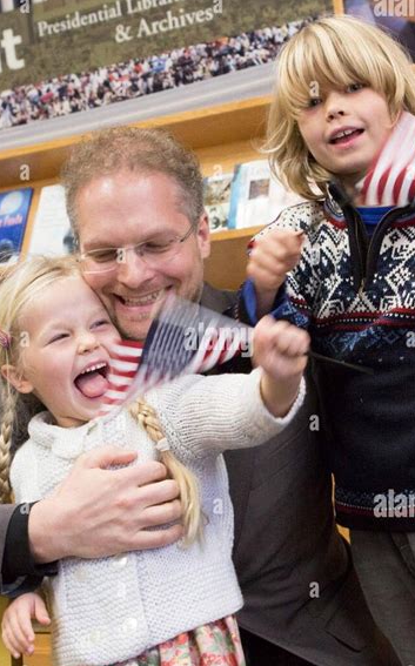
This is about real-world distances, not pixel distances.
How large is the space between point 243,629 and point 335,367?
0.24 metres

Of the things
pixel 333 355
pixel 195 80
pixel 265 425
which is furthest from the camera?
pixel 195 80

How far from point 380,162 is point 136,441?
275 mm

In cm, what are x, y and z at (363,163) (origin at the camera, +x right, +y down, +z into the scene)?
(12, -13, 65)

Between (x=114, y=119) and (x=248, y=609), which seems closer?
(x=248, y=609)

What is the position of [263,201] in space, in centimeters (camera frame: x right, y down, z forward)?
(6, -15, 98)

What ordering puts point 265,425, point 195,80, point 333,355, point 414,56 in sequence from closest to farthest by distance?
point 265,425 → point 333,355 → point 414,56 → point 195,80

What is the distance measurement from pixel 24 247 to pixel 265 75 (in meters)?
0.40

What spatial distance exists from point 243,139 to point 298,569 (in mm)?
557

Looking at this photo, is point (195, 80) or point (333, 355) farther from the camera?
point (195, 80)

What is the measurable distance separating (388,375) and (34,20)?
3.84 ft

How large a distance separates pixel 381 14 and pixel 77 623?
0.84 meters

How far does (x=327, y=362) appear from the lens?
2.26 feet

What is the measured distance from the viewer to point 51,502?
65 centimetres

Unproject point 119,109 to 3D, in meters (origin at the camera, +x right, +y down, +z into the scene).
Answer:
(-0.14, -0.36, 1.40)

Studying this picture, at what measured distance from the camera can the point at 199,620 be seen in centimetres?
62

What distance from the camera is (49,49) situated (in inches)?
61.2

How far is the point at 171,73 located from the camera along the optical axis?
4.52 ft

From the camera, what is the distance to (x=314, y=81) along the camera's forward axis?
26.9 inches

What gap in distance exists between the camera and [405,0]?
1.09 m

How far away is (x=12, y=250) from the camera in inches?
42.3

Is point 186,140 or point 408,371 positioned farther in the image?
point 186,140

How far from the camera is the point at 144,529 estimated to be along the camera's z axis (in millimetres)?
635
